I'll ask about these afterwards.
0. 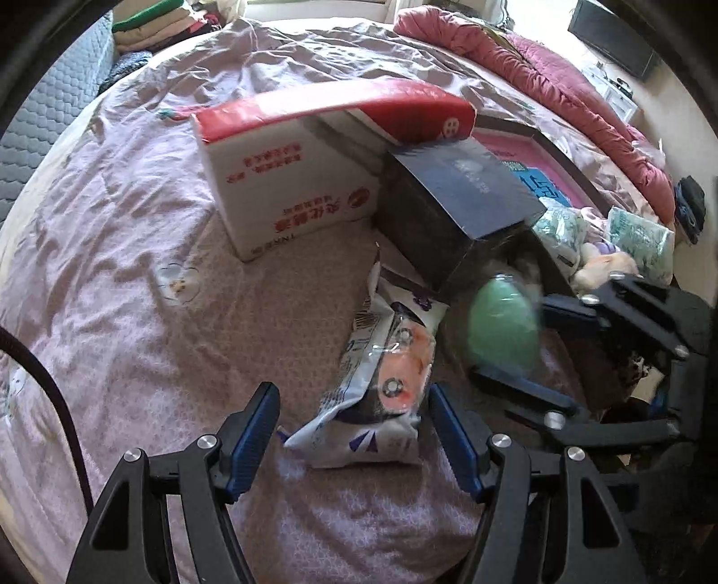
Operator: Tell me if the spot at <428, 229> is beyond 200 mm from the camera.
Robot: no
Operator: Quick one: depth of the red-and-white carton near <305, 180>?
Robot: 130 mm
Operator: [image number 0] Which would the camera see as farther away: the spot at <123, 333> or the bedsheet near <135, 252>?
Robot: the bedsheet near <135, 252>
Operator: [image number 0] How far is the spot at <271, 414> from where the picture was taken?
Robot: 102 mm
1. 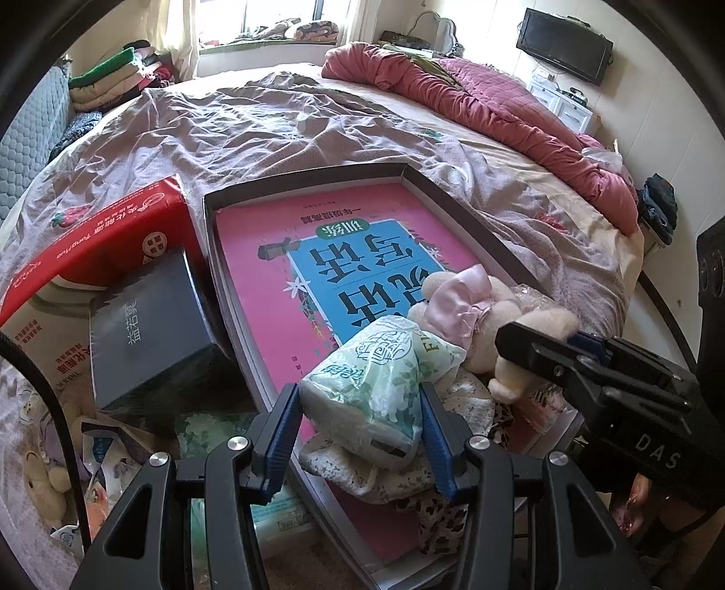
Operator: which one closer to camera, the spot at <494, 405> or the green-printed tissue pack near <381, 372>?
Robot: the green-printed tissue pack near <381, 372>
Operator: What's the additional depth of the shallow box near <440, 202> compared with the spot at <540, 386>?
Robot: 146 mm
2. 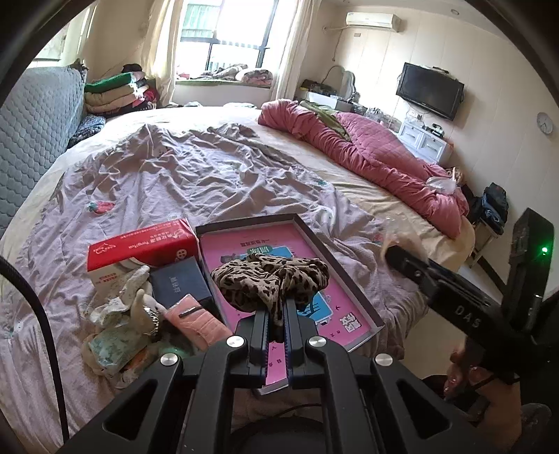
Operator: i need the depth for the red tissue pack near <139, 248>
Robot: 257 mm
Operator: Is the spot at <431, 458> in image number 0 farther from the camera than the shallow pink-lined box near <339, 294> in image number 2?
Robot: no
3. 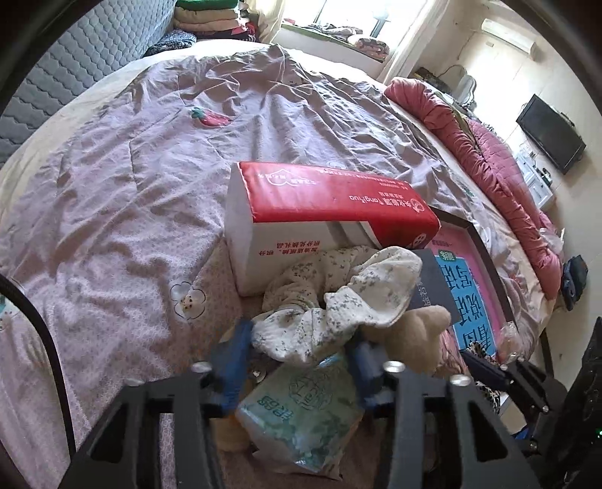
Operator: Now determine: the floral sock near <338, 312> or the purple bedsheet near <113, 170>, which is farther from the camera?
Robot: the purple bedsheet
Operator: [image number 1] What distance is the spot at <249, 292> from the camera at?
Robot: 184 mm
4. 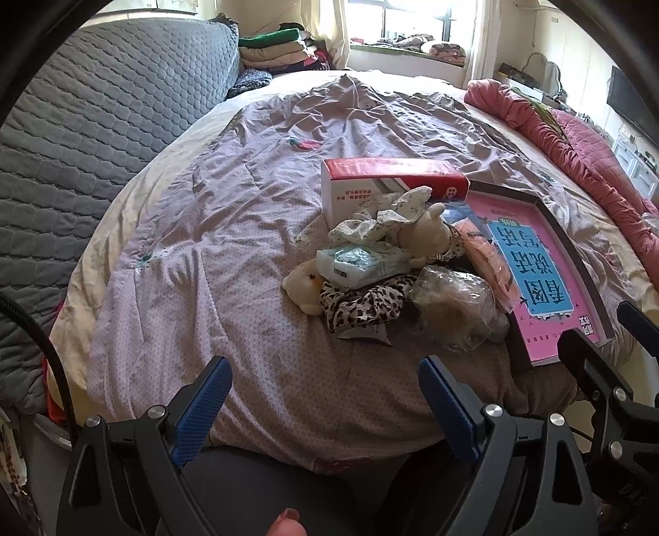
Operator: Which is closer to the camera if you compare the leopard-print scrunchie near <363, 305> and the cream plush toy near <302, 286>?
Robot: the leopard-print scrunchie
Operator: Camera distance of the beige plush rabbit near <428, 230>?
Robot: 196 mm
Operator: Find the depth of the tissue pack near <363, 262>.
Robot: 198 mm
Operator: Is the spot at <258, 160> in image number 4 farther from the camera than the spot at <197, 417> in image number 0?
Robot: yes
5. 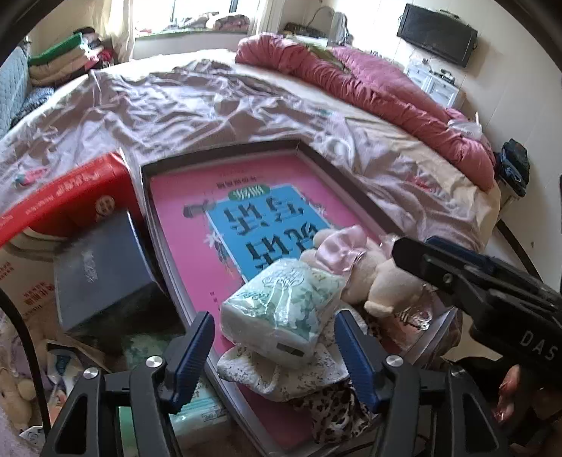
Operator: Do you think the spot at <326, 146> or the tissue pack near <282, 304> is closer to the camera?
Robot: the tissue pack near <282, 304>
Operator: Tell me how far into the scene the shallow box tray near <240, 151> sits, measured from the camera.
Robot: 292 mm
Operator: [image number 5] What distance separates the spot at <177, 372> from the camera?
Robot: 63 mm
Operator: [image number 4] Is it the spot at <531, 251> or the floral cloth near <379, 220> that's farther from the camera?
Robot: the spot at <531, 251>
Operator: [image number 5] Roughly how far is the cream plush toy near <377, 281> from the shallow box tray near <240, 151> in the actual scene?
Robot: 230 mm
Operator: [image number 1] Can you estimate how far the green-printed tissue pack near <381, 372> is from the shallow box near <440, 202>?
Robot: 227 mm
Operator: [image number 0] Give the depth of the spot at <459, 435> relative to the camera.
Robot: 79 mm
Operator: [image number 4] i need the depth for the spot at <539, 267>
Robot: 273 mm
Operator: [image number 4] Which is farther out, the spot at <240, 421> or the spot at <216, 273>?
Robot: the spot at <216, 273>
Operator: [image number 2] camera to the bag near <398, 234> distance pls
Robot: 164 mm
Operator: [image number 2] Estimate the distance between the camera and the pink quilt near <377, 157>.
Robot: 815 mm
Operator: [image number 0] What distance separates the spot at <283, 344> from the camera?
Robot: 135 mm
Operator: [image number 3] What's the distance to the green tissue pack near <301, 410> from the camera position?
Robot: 96 mm
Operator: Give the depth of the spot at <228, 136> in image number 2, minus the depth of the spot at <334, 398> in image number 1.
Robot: 692 mm
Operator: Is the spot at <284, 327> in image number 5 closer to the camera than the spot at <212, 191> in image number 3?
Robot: yes
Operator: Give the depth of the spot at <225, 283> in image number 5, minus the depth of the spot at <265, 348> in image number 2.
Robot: 103 mm
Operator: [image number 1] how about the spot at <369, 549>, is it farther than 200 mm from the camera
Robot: no
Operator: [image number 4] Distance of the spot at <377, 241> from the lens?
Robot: 214 mm
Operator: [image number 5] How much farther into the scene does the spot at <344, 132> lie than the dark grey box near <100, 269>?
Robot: 315 mm
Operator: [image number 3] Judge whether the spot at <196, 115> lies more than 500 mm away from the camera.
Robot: no
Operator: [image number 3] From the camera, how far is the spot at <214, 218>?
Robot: 200 mm
